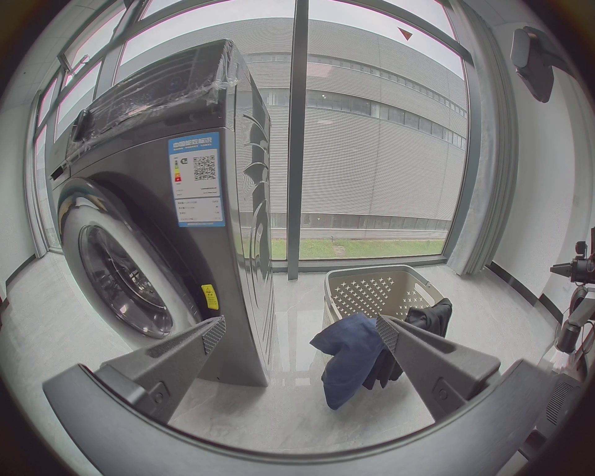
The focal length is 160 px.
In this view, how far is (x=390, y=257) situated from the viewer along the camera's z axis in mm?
1204

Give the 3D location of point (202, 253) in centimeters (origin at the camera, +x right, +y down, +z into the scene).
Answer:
(-12.8, 2.2, 20.0)

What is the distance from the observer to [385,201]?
1.013 m

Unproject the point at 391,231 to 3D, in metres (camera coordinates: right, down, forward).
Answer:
(0.715, -0.045, 1.114)

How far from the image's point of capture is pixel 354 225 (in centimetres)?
107.0

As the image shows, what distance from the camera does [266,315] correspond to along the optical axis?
0.467 meters

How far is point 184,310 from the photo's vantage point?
7.49 inches

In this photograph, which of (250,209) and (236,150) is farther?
(250,209)

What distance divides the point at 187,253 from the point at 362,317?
0.357 m

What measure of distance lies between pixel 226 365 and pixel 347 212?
1001mm

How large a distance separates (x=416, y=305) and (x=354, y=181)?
0.761 metres

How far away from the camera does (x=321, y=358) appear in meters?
0.552

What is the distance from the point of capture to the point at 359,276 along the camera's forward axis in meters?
0.550

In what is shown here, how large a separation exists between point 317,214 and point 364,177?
15.22 inches

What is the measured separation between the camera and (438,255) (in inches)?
48.75

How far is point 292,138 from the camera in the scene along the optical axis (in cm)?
68.9

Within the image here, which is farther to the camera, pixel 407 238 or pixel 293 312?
pixel 407 238

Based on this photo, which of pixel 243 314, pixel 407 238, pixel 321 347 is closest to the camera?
pixel 243 314

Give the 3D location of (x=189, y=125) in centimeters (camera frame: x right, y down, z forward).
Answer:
(-11.9, -12.4, 13.5)

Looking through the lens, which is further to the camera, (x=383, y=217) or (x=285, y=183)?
(x=383, y=217)

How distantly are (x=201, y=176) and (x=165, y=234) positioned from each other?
0.331 feet

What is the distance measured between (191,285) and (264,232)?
24.8 cm

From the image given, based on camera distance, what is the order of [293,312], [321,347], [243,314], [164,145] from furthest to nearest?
[293,312]
[321,347]
[243,314]
[164,145]
